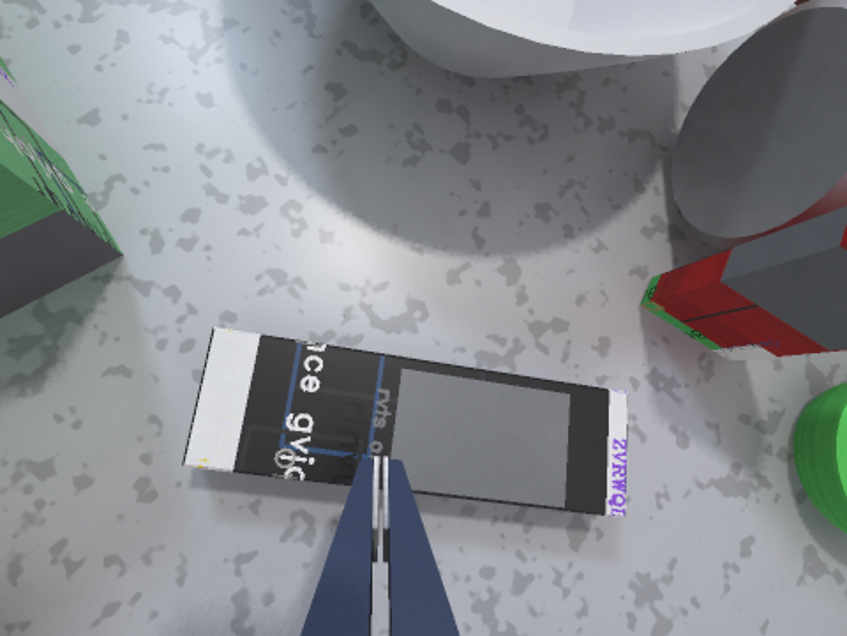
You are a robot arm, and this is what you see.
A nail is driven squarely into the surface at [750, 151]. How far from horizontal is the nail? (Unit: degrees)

0 degrees

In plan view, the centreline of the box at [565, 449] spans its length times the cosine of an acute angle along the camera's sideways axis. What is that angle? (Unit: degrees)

7 degrees

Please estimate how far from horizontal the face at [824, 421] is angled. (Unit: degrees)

85 degrees

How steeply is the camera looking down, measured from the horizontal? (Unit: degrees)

73 degrees

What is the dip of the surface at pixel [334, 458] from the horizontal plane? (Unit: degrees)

0 degrees

